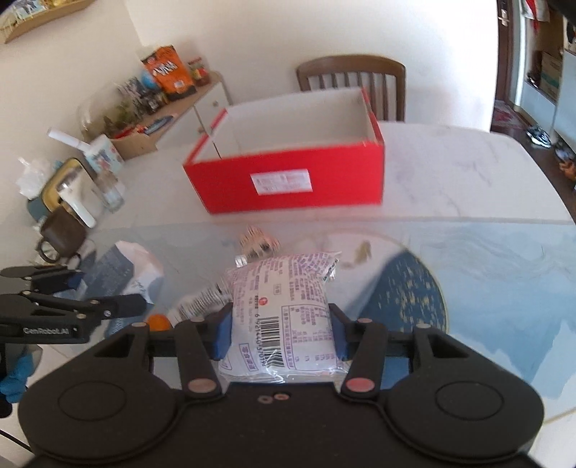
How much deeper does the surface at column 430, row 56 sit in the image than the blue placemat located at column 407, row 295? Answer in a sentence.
The distance from the camera to the surface at column 430, row 56 minus the distance to the blue placemat located at column 407, row 295 comes out to 20 in.
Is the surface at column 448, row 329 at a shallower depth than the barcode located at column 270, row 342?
No
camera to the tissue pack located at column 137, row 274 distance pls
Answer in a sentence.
From where the picture was taken, the tissue pack located at column 137, row 274 is about 8 in away.
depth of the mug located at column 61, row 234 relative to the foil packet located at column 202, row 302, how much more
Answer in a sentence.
Subtracting the depth of the foil packet located at column 202, row 302 from that of the mug located at column 61, row 234 gives 6 in.
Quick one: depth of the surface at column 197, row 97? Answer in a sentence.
The surface at column 197, row 97 lies at roughly 36 in from the camera.
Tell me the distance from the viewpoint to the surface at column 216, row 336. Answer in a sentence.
Seen from the camera, the surface at column 216, row 336 lies at a depth of 4 in.
